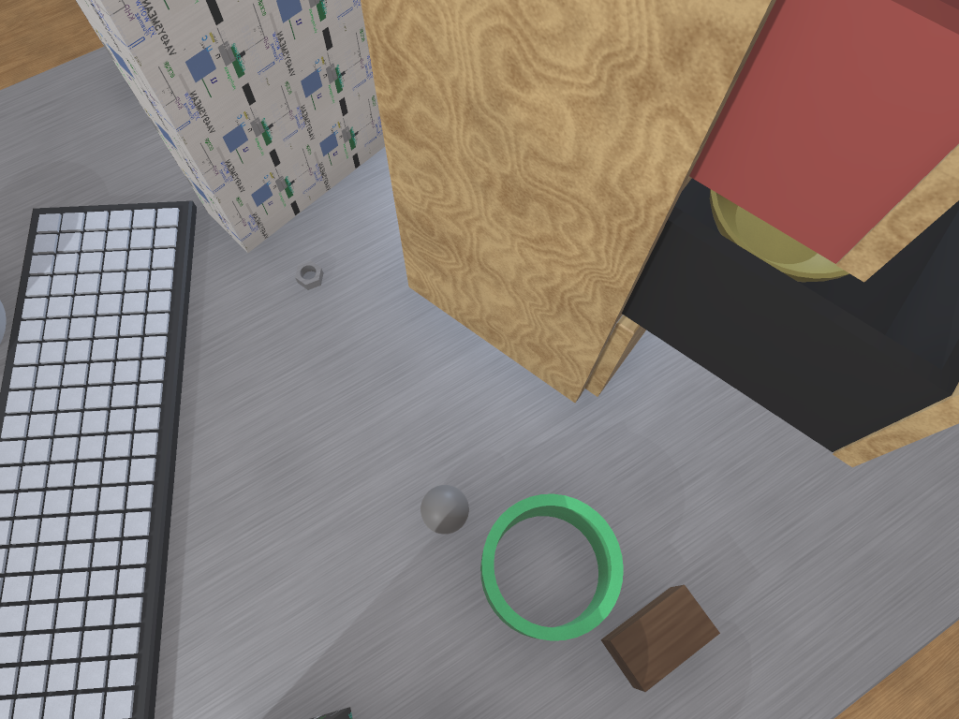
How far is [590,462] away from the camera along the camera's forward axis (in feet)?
1.742

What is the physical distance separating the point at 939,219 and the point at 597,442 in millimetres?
265

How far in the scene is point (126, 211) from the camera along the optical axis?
22.86 inches

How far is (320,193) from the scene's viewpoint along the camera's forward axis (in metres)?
0.604

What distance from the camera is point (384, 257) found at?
58.9cm

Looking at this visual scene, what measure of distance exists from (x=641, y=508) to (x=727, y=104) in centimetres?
33.7

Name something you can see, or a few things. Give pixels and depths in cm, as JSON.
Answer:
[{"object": "ball", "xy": [445, 509], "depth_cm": 48.3}]

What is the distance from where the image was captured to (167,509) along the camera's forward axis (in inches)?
19.82

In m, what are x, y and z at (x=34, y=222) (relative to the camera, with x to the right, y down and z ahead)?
(-0.363, -0.112, 0.579)

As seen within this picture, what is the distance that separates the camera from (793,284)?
12.24 inches

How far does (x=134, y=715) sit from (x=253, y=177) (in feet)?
1.226

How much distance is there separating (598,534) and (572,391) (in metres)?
0.110

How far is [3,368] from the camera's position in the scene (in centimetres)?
54.9

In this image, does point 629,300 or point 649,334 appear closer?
point 629,300

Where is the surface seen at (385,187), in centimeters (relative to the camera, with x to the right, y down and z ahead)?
(-8.1, -14.8, 61.3)

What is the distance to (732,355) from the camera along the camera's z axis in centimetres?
37.6

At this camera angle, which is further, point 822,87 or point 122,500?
point 122,500

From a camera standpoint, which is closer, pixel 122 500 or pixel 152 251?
pixel 122 500
